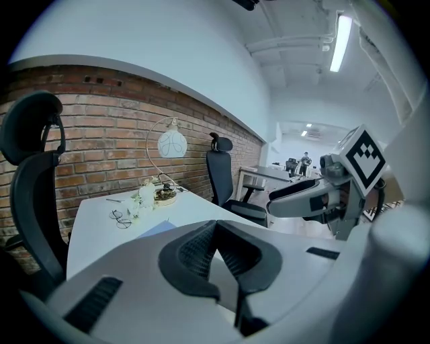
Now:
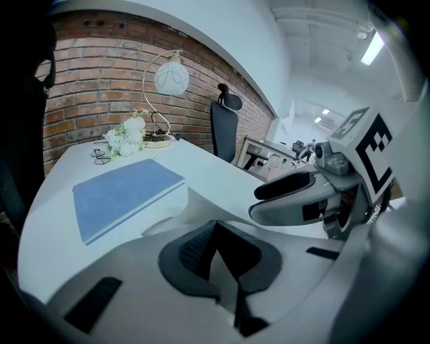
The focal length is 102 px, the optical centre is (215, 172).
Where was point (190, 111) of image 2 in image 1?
[188, 159]
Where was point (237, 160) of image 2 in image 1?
[236, 192]
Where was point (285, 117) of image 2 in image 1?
[273, 140]
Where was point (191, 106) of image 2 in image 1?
[189, 155]
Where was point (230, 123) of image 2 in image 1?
[224, 163]
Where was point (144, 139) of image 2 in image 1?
[155, 199]
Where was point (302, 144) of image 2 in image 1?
[294, 161]
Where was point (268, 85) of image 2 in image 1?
[252, 119]
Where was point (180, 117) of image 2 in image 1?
[180, 166]
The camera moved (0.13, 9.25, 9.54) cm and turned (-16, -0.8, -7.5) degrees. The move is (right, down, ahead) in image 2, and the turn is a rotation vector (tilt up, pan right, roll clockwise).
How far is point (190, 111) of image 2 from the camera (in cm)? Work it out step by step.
Same point in image 1: (188, 159)
Lens distortion: too large to triangulate
Depth: about 68.3 cm
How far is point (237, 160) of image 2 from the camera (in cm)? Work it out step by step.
Same point in image 1: (236, 192)
Lens distortion: small
Corrected for the turn = (236, 192) rotated by (16, 0.8, 7.5) degrees = (236, 166)
Parallax in y = 166 - 160 = 6 px, too small to triangulate
Depth: about 175.9 cm
